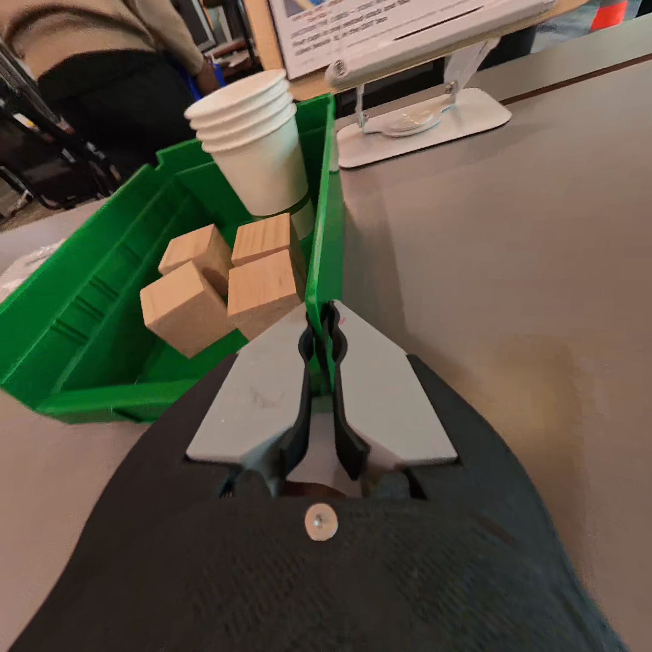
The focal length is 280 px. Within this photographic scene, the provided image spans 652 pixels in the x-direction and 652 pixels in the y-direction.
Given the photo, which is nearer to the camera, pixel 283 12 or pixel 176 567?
pixel 176 567

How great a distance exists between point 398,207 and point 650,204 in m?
0.20

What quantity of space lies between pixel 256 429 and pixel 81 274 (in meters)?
0.24

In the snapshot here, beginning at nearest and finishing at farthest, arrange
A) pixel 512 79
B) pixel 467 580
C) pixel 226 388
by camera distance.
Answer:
pixel 467 580 < pixel 226 388 < pixel 512 79

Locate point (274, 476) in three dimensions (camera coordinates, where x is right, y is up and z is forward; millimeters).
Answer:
(-13, -39, 72)

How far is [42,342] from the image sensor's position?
0.612 ft

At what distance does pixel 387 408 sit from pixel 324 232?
10.1cm

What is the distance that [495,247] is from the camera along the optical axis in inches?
9.21

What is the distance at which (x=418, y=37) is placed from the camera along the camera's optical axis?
26.2 cm

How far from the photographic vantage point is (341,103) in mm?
1160

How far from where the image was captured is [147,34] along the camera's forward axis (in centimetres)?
81.4

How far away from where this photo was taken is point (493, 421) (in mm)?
155

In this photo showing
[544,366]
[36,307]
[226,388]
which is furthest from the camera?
[36,307]

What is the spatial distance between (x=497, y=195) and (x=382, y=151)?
0.19 metres

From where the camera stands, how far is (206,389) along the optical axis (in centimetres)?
8.1

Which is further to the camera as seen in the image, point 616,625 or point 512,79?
point 512,79

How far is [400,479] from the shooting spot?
5.9 centimetres

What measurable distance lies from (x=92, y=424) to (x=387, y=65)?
0.43 m

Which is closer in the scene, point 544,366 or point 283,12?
point 544,366

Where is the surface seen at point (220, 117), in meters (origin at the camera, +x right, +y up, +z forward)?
(-0.080, 0.156, 0.210)

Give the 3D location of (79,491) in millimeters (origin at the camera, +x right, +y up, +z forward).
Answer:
(-176, -119, 196)

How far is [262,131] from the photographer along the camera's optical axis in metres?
0.22

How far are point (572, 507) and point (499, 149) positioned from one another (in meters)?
0.35
